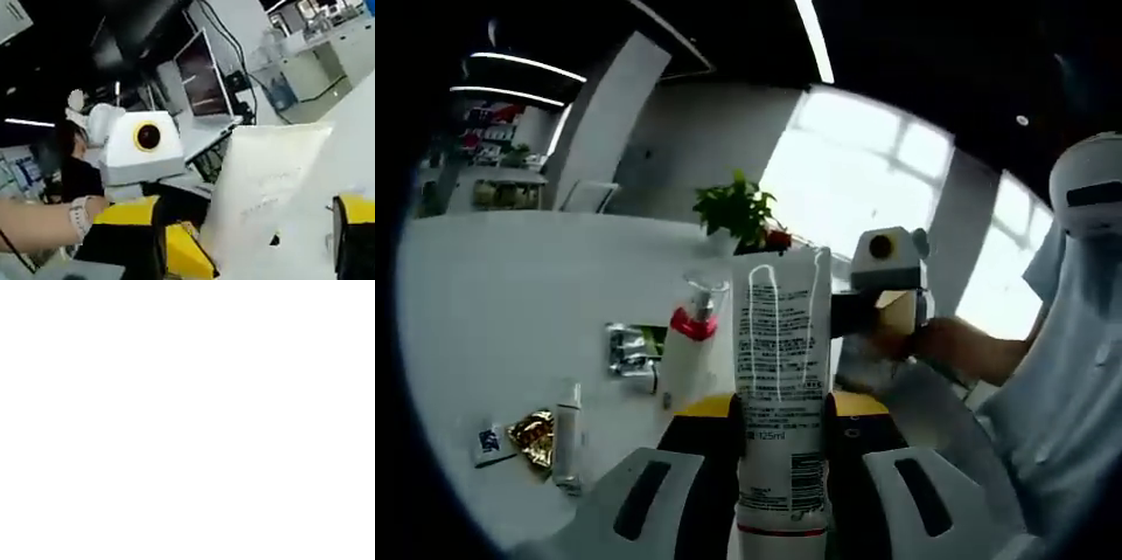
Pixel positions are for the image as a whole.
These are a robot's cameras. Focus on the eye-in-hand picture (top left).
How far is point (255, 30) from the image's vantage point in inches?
171.05

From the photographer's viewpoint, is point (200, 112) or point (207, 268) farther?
point (200, 112)

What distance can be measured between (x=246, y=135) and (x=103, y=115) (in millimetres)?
188

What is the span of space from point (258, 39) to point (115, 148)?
4582mm

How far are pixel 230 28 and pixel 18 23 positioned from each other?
3.300 m

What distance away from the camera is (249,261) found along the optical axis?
147 millimetres

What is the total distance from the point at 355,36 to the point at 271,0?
119.58 inches

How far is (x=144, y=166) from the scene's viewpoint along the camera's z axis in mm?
250

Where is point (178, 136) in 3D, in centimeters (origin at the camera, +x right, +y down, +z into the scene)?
(-0.9, -0.3, 26.7)

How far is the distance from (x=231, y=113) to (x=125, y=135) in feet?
1.561

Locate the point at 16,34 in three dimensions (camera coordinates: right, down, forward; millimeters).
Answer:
(-2018, -1022, 2626)

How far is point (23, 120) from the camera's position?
177.42 inches

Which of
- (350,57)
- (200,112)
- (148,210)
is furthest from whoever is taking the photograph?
(350,57)

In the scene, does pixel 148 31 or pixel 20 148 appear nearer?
pixel 148 31

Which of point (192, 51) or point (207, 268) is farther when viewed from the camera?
point (192, 51)

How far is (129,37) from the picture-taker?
0.906 meters

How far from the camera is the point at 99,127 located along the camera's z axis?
0.255 meters

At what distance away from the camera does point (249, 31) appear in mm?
4348

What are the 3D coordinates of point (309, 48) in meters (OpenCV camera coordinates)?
(1.510, -1.122, 3.144)

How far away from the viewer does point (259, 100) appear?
7.116 feet

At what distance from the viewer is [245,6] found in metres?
4.387

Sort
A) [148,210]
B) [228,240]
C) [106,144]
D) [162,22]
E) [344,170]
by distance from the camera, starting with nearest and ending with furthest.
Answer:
1. [148,210]
2. [228,240]
3. [106,144]
4. [344,170]
5. [162,22]

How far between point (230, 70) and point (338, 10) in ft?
7.992
